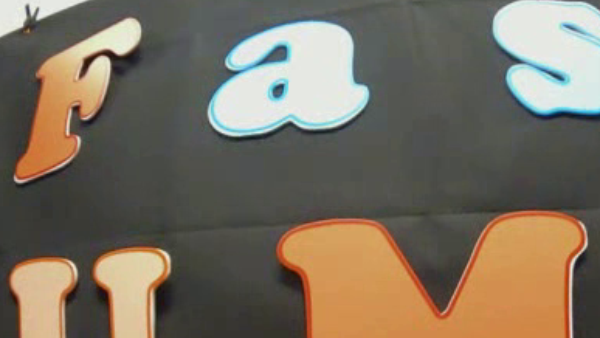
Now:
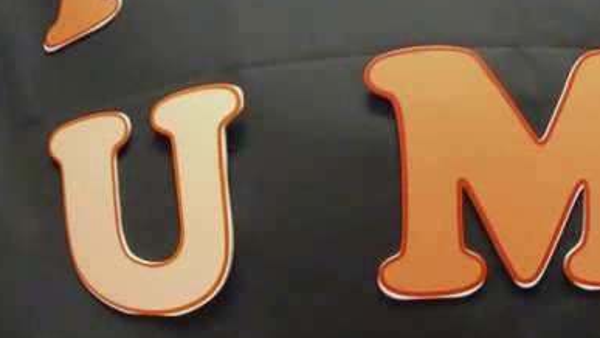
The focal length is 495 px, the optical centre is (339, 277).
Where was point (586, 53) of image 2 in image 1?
[496, 218]
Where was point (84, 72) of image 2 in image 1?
[45, 208]
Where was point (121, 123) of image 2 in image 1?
[69, 270]
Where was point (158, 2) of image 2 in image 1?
[113, 147]
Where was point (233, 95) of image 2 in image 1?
[161, 260]
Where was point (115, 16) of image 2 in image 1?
[74, 158]
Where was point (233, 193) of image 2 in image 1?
out of view
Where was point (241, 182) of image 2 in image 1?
out of view
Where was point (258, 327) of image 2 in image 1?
out of view
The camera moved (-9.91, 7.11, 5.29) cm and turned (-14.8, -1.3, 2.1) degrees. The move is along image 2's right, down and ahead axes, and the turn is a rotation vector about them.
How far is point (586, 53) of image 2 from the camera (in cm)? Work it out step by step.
Same point in image 1: (496, 218)
Lens distortion: too large to triangulate
Estimated depth ≈ 51.0 cm
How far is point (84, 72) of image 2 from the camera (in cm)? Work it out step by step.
Same point in image 1: (45, 208)
Lens distortion: too large to triangulate
Estimated depth ≈ 66.0 cm
